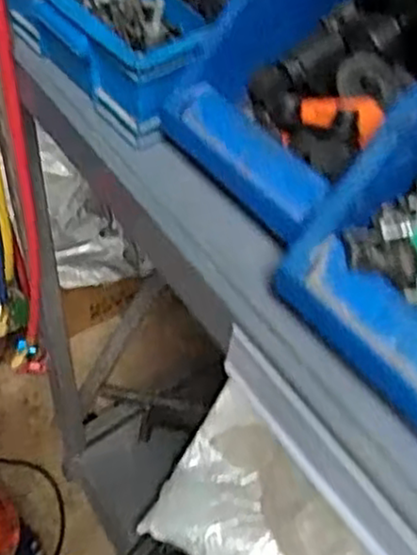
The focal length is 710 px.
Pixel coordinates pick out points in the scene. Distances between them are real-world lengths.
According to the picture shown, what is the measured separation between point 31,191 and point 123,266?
0.671 metres

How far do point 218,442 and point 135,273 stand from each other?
1.170 ft

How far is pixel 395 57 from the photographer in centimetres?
47.9

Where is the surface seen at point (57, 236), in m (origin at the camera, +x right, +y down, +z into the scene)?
(-0.284, -0.077, 1.325)

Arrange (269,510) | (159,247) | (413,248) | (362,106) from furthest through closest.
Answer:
(159,247)
(269,510)
(362,106)
(413,248)

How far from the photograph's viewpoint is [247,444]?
1.191 metres

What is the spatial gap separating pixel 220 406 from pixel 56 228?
0.439 meters

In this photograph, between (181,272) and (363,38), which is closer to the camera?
(363,38)

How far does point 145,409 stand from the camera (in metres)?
1.260

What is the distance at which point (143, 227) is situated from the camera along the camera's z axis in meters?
1.344

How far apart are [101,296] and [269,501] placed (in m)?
0.540

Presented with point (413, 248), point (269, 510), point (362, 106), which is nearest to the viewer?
point (413, 248)

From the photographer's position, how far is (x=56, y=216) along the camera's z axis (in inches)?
51.16

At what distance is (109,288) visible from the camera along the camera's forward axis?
58.23 inches

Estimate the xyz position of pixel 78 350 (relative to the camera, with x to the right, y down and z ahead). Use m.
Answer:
(-0.277, 0.150, 1.536)

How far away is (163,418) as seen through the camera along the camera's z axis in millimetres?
1246

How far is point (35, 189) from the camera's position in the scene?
703 mm

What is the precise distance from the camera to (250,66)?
0.494 metres

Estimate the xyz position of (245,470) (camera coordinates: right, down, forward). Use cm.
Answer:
(5.4, 29.2, 118.1)

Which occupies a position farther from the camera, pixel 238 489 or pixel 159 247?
pixel 159 247

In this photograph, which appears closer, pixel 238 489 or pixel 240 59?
pixel 240 59

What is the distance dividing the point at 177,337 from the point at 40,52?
102.3cm

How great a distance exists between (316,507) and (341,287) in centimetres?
78.4
